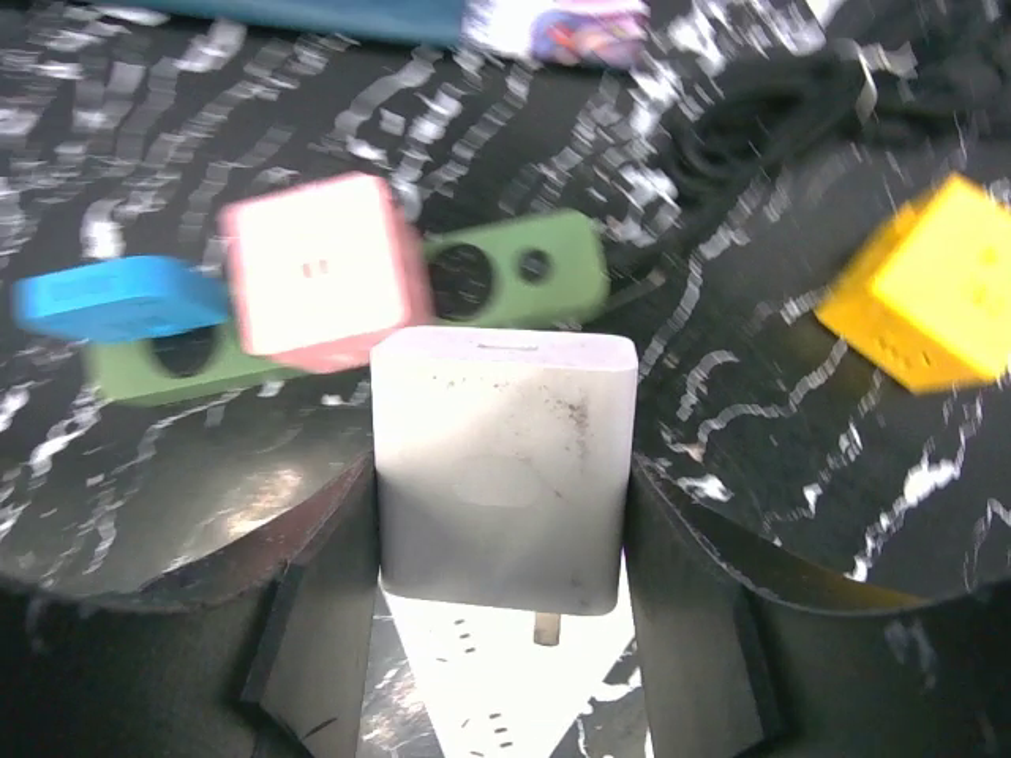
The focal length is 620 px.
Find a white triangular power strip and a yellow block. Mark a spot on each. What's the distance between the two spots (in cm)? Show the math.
White triangular power strip: pixel (503, 695), depth ≈ 26.0 cm
Yellow block: pixel (921, 300), depth ≈ 24.0 cm
Difference across the image ≈ 23.2 cm
Depth difference = 26.0 - 24.0 = 2.0 cm
Straight-line distance = √(difference across the image² + depth difference²) = √(23.2² + 2.0²) = 23.3 cm
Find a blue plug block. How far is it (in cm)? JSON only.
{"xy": [131, 299], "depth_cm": 23.5}
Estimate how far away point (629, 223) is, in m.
0.312
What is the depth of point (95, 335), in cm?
26.9
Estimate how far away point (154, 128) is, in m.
0.337
